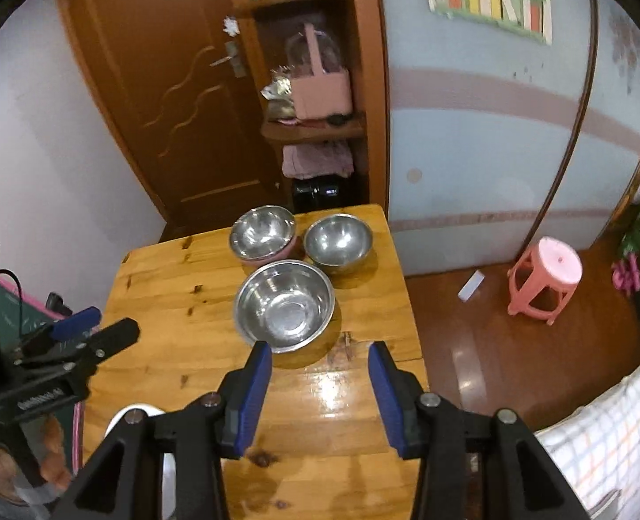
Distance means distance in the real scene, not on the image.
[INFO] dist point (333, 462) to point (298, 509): 3.4 in.
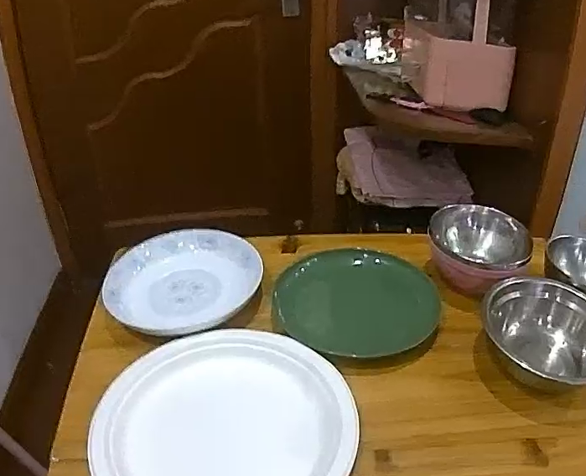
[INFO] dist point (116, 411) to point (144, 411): 1.0 in.
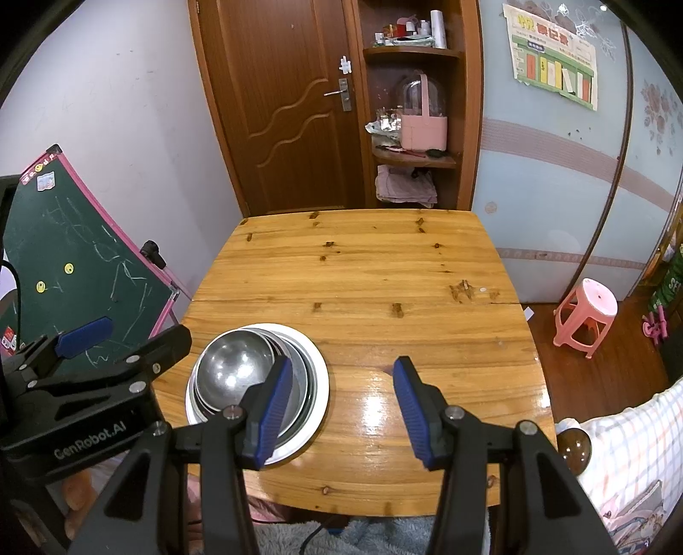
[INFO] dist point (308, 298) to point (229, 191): 54.9 in.
